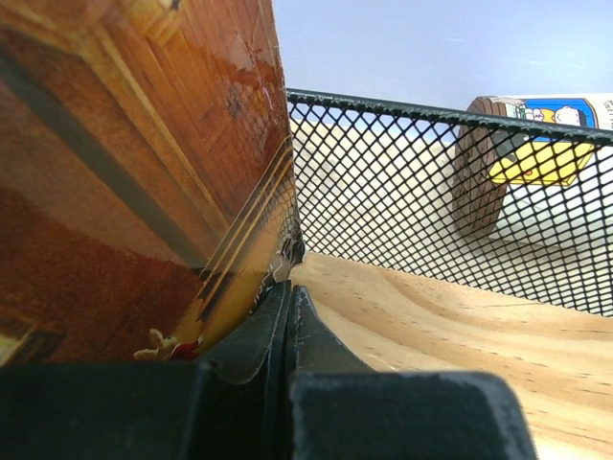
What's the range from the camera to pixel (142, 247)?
roughly 0.068 m
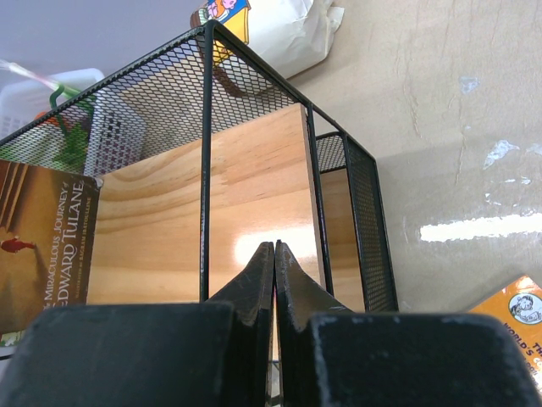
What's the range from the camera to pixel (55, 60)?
roughly 0.517 m
